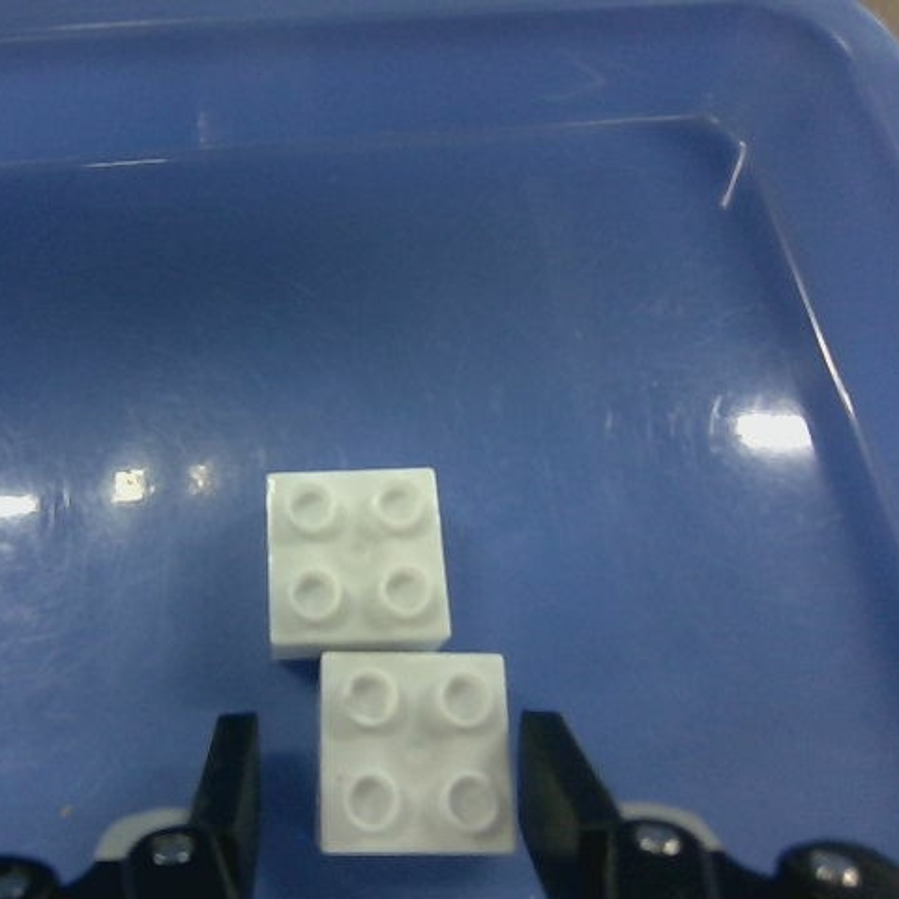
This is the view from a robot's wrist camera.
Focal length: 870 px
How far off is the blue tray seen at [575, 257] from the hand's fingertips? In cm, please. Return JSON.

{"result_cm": 12.3}

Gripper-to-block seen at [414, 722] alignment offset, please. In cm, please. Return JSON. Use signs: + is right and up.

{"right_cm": 0.3, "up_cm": 1.4}

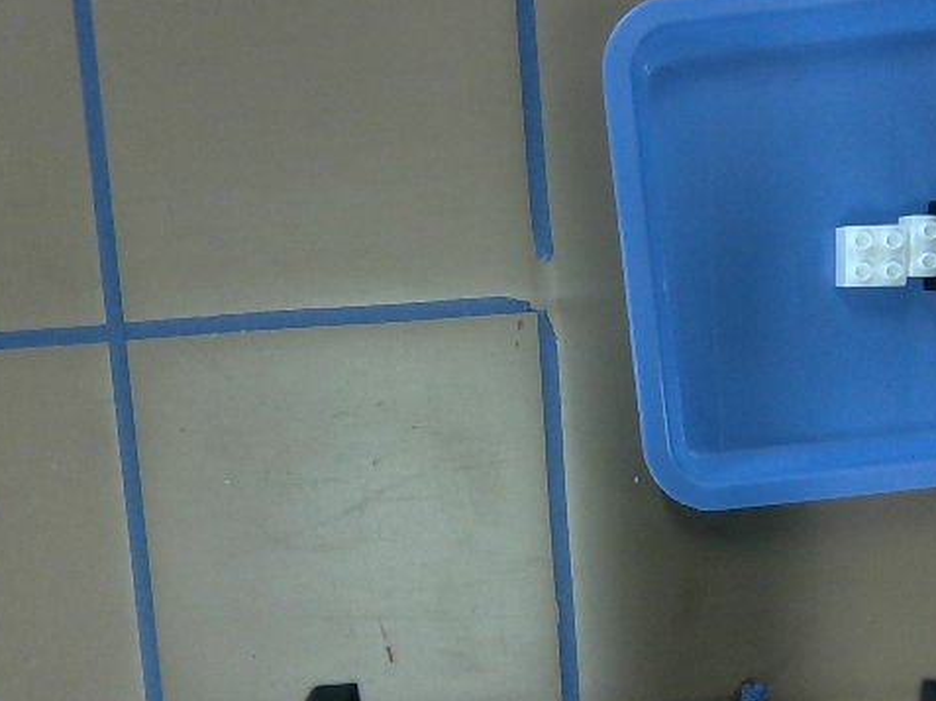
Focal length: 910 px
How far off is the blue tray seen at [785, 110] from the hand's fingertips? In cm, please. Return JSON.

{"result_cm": 39.6}

